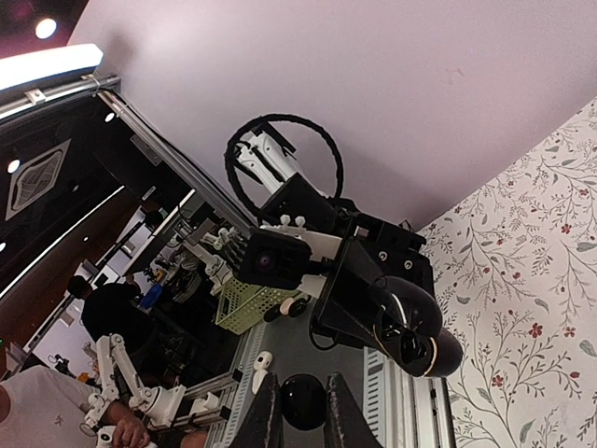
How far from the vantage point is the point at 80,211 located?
4391 millimetres

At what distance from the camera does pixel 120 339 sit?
82.4cm

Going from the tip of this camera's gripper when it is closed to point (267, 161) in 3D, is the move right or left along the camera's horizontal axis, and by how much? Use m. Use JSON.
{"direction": "left", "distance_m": 0.049}

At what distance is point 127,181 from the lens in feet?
2.558

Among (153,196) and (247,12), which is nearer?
(247,12)

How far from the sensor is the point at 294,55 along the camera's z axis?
1.849 feet

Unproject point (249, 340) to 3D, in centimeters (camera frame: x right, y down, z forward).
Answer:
(-14.3, 33.4, 85.7)

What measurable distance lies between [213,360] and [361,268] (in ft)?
10.154

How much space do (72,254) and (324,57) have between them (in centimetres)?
536.8

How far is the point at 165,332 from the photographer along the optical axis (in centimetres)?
318.9

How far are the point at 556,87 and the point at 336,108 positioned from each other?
1.640 ft

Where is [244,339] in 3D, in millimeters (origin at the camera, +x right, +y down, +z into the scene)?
(-161, 341, 881)

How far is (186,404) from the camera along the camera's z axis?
2.693 ft

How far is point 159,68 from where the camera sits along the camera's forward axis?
0.605m

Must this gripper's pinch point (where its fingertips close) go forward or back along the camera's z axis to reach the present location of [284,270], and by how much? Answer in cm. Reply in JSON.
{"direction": "forward", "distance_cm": 12.2}

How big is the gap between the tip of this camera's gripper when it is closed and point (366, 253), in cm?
12.0

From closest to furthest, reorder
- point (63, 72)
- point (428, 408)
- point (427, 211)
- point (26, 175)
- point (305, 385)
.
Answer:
point (305, 385) → point (428, 408) → point (63, 72) → point (427, 211) → point (26, 175)

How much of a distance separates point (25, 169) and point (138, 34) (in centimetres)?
324.3

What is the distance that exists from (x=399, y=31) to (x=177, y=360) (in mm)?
3323

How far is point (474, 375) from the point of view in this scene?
0.324m

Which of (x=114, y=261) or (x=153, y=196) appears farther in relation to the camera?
(x=114, y=261)

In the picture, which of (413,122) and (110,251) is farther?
(110,251)

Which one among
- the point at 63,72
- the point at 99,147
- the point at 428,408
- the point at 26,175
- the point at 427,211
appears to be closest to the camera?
the point at 428,408

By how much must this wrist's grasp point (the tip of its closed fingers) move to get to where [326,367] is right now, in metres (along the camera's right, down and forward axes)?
(0.047, 0.215, 0.454)

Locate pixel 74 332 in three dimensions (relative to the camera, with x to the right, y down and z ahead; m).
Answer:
(-2.373, 1.158, 2.631)

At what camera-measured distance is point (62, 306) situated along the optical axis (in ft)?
8.749

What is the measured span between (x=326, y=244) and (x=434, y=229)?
43.7cm
